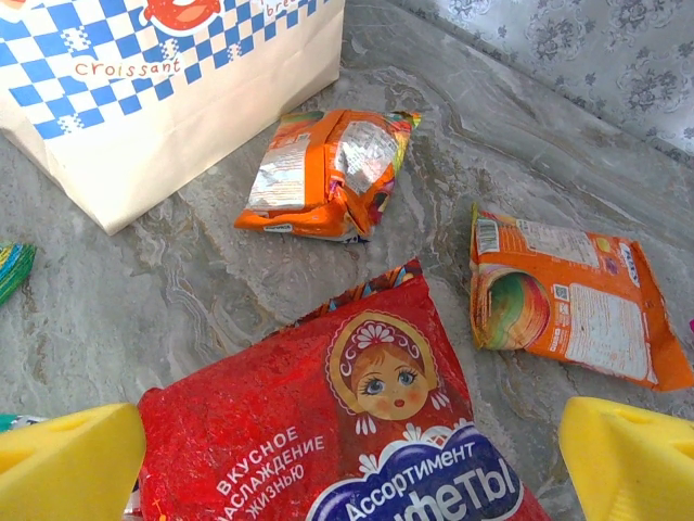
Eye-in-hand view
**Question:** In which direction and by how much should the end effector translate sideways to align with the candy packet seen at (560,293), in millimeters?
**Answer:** Something like 153 millimeters right.

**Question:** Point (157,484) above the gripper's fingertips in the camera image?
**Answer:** No.

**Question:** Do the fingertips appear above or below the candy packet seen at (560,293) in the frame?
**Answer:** In the frame, the fingertips are below the candy packet seen at (560,293).

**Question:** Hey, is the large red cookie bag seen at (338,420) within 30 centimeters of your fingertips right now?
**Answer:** Yes

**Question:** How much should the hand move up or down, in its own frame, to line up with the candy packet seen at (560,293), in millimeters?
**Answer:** Move the gripper 79 millimeters down.

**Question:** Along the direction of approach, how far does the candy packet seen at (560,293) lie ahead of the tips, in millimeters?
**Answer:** About 196 millimeters.

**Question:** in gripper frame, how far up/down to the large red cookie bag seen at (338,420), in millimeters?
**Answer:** Move 109 millimeters down.

